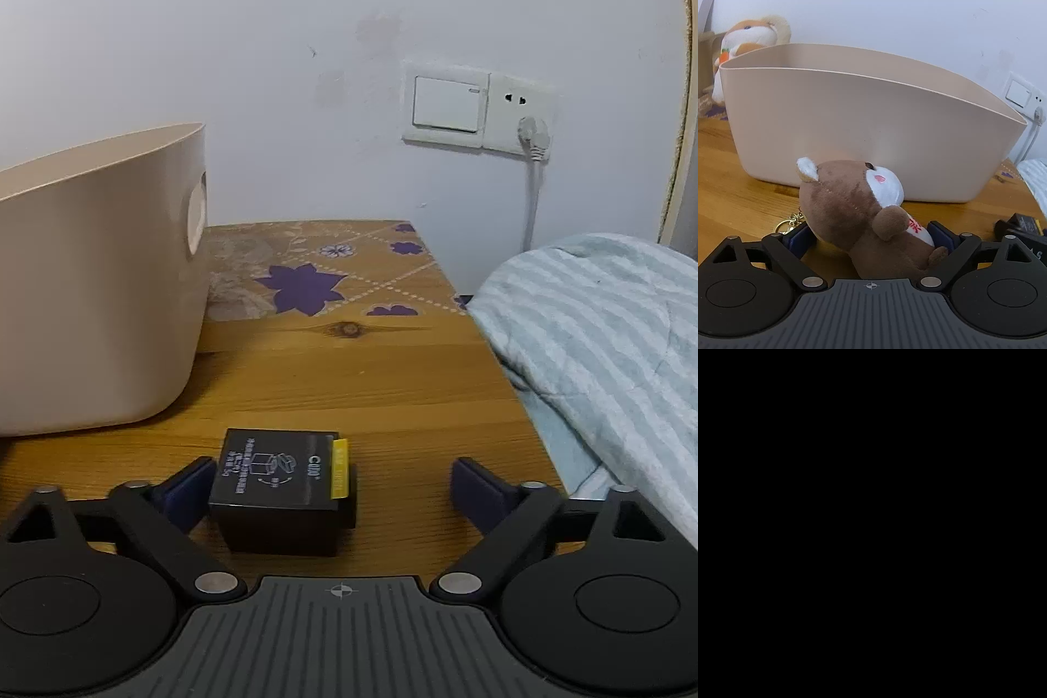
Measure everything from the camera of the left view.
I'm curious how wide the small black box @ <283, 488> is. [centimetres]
roughly 3.9 cm
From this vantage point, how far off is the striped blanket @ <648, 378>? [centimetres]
roughly 20.4 cm
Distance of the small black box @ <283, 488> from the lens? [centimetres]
roughly 11.2 cm
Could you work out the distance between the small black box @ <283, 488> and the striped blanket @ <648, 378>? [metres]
roughly 0.228 m
